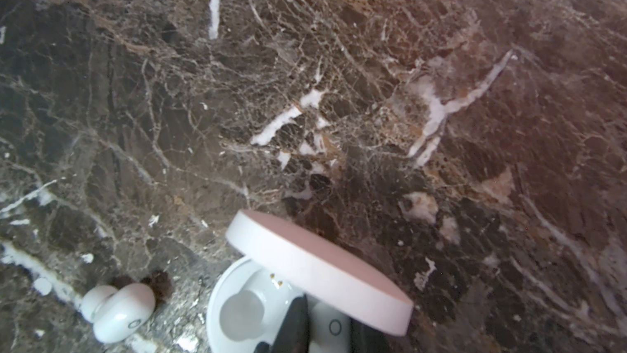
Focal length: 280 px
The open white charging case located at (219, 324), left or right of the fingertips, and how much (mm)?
Left by 37 mm.
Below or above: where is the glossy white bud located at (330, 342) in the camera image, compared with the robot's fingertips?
Below.
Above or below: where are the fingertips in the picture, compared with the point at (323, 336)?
Above.
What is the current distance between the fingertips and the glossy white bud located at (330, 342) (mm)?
10 mm.
